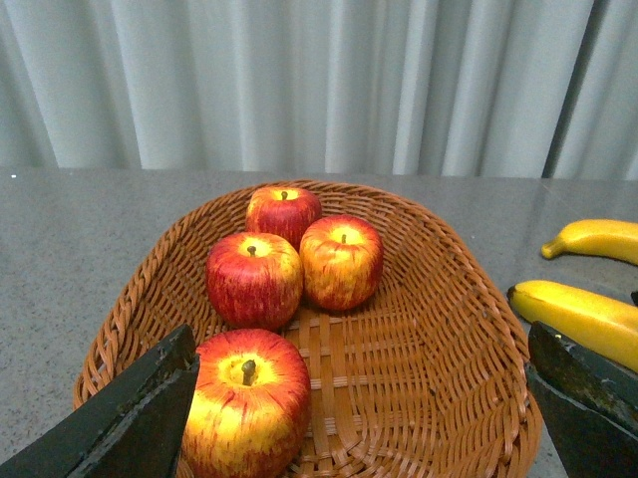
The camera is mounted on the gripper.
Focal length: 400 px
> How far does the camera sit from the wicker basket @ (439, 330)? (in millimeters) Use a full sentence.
The wicker basket @ (439, 330) is at a depth of 278 mm.
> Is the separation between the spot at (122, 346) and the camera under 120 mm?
No.
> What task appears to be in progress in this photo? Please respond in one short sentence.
The gripper appears to be picking or placing fruit at the basket.
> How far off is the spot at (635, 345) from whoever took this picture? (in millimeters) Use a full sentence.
As far as I can tell, the spot at (635, 345) is 278 mm from the camera.
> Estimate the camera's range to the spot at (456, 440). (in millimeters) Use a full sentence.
In camera coordinates, the spot at (456, 440) has a depth of 209 mm.
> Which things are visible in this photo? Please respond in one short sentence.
The photo shows apples in a wicker basket, bananas on a grey surface, a pale wall or curtain behind, and dark gripper fingers.
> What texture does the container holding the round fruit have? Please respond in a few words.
A woven texture
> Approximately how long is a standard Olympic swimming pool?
50 metres
